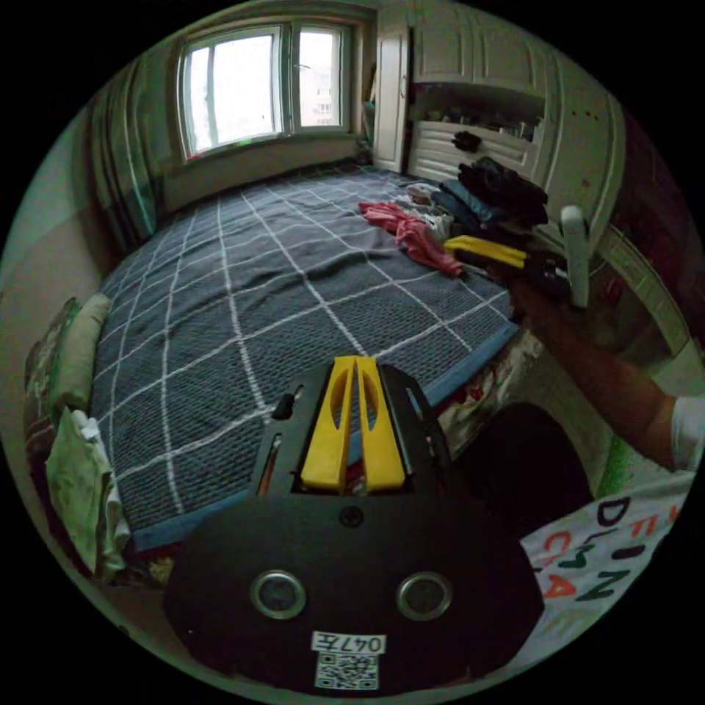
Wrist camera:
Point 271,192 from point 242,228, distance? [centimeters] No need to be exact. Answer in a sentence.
The direct distance between point 271,192 and point 242,228 works out to 66 centimeters.
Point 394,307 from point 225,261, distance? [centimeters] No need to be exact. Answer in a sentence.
The direct distance between point 394,307 and point 225,261 works out to 52 centimeters.
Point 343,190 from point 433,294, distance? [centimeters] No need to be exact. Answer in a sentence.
The direct distance between point 343,190 and point 433,294 works out to 99 centimeters.
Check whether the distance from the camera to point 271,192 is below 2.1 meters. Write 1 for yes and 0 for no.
1
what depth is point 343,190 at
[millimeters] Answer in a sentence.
The depth of point 343,190 is 957 millimeters.
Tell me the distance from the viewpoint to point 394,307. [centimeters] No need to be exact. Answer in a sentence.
The range from the camera to point 394,307 is 41 centimeters.
